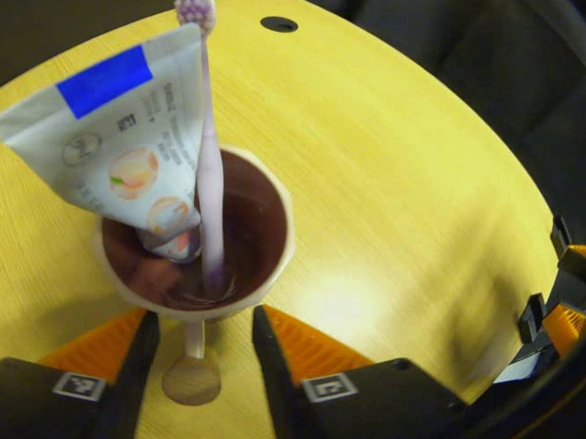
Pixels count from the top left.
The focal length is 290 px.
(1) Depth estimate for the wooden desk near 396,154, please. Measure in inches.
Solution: It's roughly 11.2 inches from the lens.
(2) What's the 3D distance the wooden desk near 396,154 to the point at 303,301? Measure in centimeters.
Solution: Approximately 19.1 centimeters.
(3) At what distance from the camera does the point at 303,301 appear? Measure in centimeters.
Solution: Depth: 21.1 centimeters.
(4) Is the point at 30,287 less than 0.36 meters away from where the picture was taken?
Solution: Yep.
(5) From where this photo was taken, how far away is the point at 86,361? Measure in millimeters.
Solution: Somewhere near 70 millimeters.
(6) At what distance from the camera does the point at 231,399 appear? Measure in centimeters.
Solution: It's 17.4 centimeters away.
